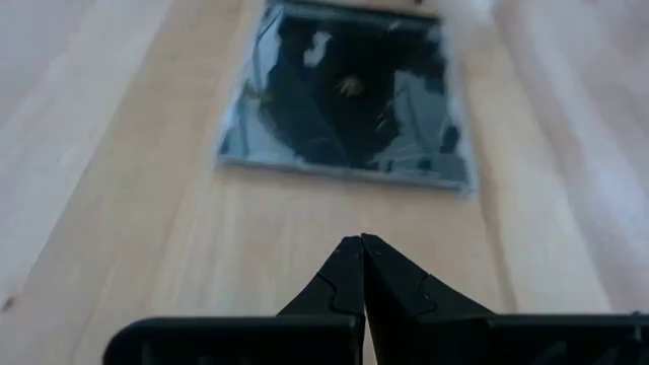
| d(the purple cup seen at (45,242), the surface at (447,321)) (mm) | Not in view. |
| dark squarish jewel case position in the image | (349,101) |
